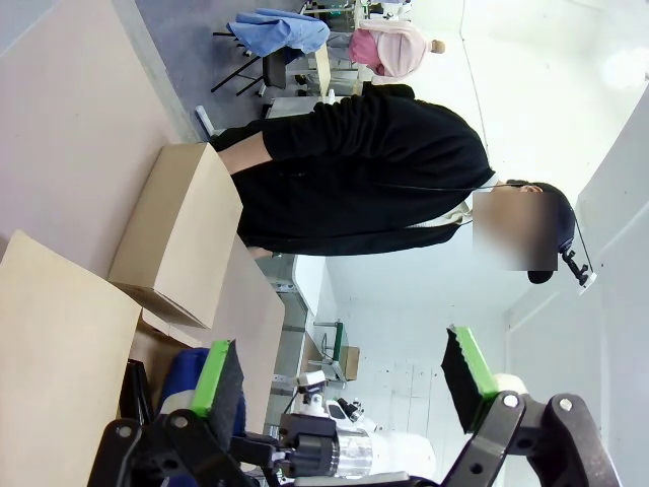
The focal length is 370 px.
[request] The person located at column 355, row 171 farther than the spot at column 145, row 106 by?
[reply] 33.8 centimeters
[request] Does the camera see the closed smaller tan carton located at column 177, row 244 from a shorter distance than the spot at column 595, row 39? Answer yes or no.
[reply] yes
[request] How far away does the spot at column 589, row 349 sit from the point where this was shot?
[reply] 212.0 centimeters
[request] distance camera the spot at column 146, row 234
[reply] 45.9 centimeters
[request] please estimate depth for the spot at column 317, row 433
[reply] 42.9 centimeters
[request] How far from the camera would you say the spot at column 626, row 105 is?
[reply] 232.8 centimeters
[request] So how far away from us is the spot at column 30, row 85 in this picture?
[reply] 27.4 centimeters
